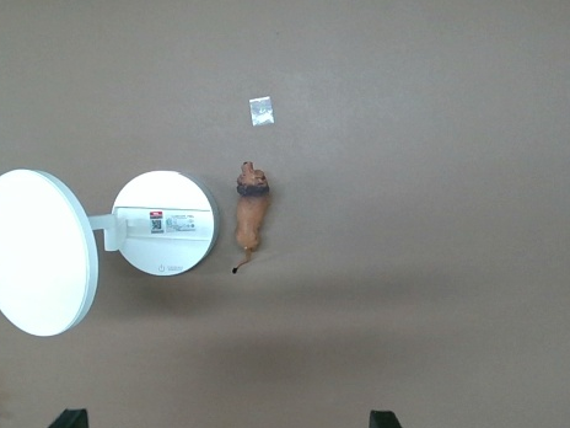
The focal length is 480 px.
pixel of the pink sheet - Not found.
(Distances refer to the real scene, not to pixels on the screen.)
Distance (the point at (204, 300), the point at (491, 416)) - 14.4 in.
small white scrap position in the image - (262, 112)
